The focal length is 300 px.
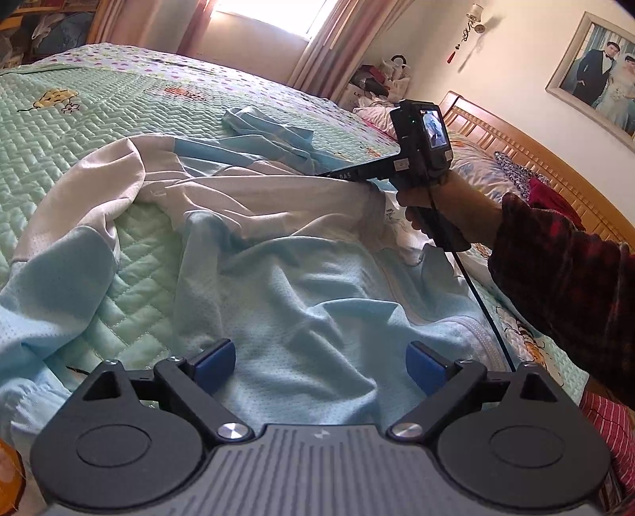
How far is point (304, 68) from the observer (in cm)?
197.6

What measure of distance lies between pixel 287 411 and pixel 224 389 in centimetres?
3.3

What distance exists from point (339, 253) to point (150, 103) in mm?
423

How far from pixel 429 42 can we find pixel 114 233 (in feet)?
9.450

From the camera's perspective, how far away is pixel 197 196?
8.41 inches

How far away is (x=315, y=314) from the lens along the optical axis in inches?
7.33

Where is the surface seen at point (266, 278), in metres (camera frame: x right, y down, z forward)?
(-0.037, 0.003, 0.198)

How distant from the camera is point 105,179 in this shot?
17.5 centimetres

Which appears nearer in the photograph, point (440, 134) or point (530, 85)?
point (440, 134)

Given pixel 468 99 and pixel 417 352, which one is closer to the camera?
pixel 417 352

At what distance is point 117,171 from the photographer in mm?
187

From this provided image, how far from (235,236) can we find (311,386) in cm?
11.4

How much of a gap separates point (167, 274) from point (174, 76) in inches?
32.26

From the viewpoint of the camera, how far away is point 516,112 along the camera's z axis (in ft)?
4.456

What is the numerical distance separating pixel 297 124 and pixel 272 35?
184.4 cm

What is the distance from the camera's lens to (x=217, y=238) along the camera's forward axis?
0.624ft

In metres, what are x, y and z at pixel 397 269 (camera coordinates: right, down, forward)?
(0.078, -0.004, 0.299)

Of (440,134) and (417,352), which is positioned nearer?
(417,352)

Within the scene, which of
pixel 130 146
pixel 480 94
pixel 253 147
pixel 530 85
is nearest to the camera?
pixel 130 146

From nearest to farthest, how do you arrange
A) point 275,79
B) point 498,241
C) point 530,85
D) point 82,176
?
1. point 82,176
2. point 498,241
3. point 530,85
4. point 275,79

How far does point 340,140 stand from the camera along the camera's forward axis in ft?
2.442

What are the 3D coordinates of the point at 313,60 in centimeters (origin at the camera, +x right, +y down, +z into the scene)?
(-6.5, -171.9, 194.5)

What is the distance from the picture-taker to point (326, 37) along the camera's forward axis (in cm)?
182.8
